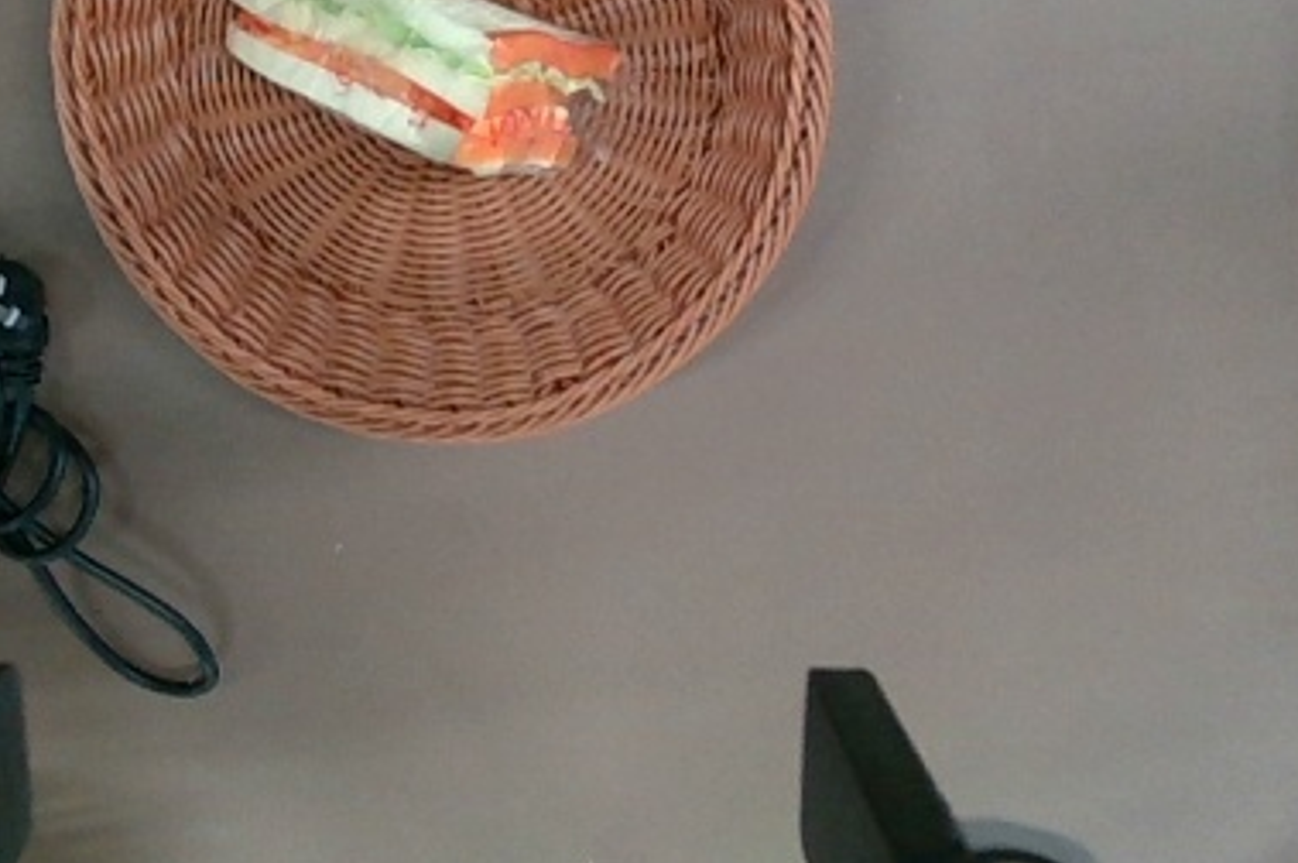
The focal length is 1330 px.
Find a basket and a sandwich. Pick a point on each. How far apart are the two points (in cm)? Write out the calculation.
Basket: at (190, 248), depth ≈ 53.9 cm
Sandwich: at (422, 59), depth ≈ 44.0 cm
Difference across the image ≈ 11.9 cm
Depth difference = 53.9 − 44.0 = 9.9 cm
Straight-line distance = √(difference across the image² + depth difference²) = √(11.9² + 9.9²) = 15.5 cm
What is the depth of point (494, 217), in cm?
55.5
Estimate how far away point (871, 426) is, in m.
0.589
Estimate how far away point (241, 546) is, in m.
0.616
